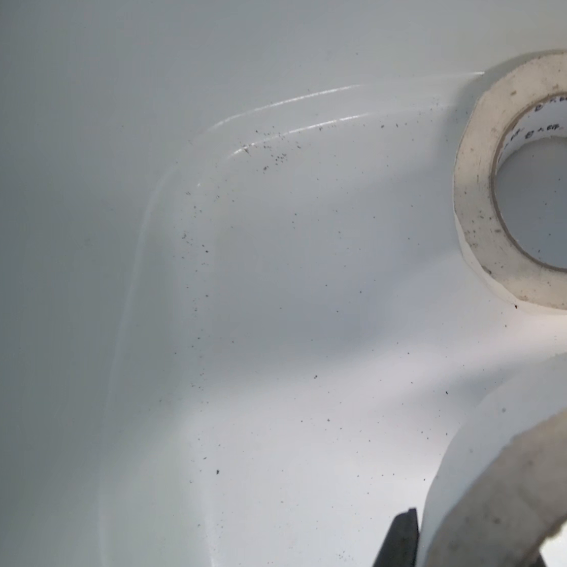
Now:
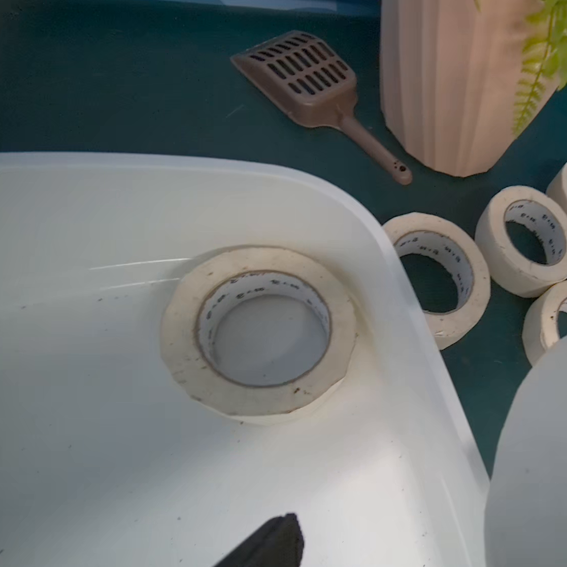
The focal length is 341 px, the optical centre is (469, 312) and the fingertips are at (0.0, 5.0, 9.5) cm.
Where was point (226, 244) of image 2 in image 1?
[535, 49]
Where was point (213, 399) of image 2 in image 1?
[504, 274]
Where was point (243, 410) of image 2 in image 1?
[534, 297]
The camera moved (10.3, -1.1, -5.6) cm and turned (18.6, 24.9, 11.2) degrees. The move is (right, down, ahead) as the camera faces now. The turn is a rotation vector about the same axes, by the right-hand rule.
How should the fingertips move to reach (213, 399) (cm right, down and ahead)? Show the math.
Match in image 1: (504, 274)
Lens distortion: small
With the camera's turn undone = (504, 274) rotated by (-18.6, -24.9, -11.2) degrees = (353, 397)
Disparity in x = 353 − 213 = 140 px
Pixels from centre = 353 − 469 = -116 px
Depth = (focal length × move right − pixels from centre × move ahead) ÷ disparity = (341 × 10.3 − (-116) × (-5.6)) ÷ 140 = (3512.3 − 649.6) ÷ 140 = 2862.7 ÷ 140 = 20.4 cm
Right of the camera ≈ -15.3 cm
Down from the camera ≈ 4.8 cm
Offset = (right, down, depth) − fingertips = (-15.3, 4.8, 20.4) − (0.0, 5.0, 9.5) = (-15.3, -0.2, 10.9) cm
Is that point where the fingertips would close? no
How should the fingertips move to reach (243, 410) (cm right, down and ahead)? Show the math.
Match in image 1: (534, 297)
Lens distortion: small
With the camera's turn undone = (534, 297) rotated by (-18.6, -24.9, -11.2) degrees = (390, 414)
Disparity in x = 390 − 243 = 147 px
Pixels from centre = 390 − 469 = -79 px
Depth = (focal length × move right − pixels from centre × move ahead) ÷ disparity = (341 × 10.3 − (-79) × (-5.6)) ÷ 147 = (3512.3 − 442.4) ÷ 147 = 3069.9 ÷ 147 = 20.9 cm
Right of the camera ≈ -13.8 cm
Down from the camera ≈ 5.6 cm
Offset = (right, down, depth) − fingertips = (-13.8, 5.6, 20.9) − (0.0, 5.0, 9.5) = (-13.8, 0.6, 11.4) cm
Is that point where the fingertips would close? no
